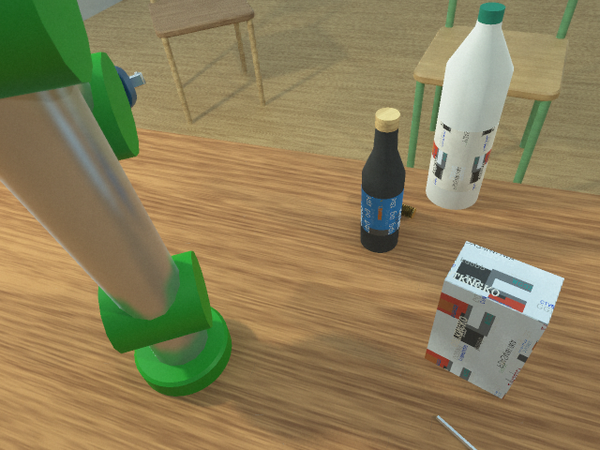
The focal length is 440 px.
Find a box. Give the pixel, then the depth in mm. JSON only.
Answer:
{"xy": [490, 317], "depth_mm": 437}

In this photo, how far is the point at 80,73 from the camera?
0.749ft

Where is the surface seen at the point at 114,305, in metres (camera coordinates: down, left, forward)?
(0.084, 0.193, 0.456)

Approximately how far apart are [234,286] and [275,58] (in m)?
2.234

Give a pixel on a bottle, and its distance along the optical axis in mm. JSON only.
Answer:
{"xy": [470, 112], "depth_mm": 609}

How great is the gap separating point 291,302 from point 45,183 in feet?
1.365

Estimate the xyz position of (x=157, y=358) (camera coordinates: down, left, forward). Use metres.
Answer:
(0.166, 0.176, 0.543)

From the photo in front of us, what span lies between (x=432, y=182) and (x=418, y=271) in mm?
167

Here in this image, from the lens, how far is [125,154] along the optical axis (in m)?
0.388

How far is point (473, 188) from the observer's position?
713 millimetres

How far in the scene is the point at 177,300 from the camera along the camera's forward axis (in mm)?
463

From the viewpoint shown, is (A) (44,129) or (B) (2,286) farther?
(B) (2,286)

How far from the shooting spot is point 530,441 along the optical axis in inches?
19.07

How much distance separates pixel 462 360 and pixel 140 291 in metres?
0.369

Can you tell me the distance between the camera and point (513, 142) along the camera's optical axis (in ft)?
6.136

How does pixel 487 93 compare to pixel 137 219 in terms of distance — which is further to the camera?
pixel 487 93

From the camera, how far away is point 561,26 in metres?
1.489

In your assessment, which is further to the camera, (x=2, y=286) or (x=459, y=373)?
(x=2, y=286)

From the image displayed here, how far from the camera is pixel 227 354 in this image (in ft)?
1.867
